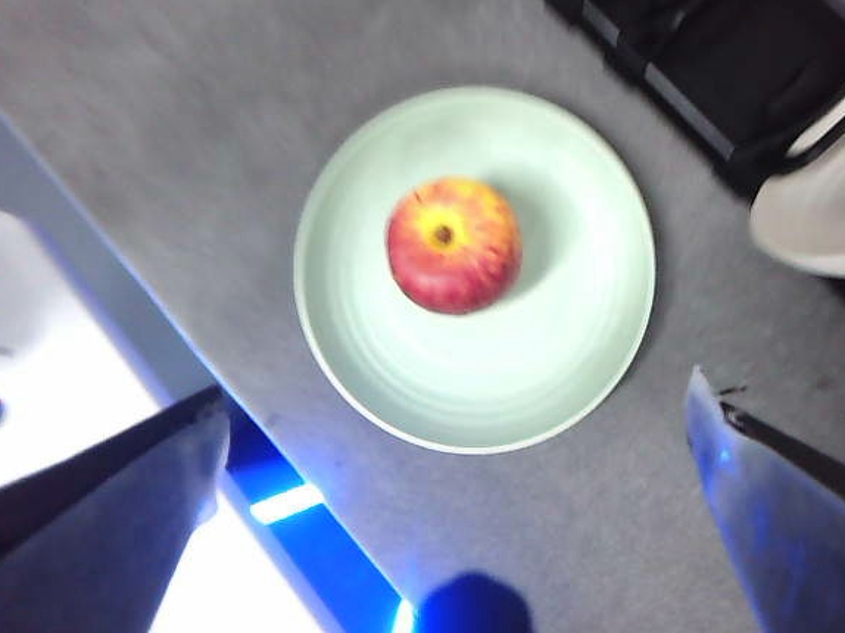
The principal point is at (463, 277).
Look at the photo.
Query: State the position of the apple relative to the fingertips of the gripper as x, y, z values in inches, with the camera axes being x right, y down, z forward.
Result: (-0.2, -1.8, 7.4)
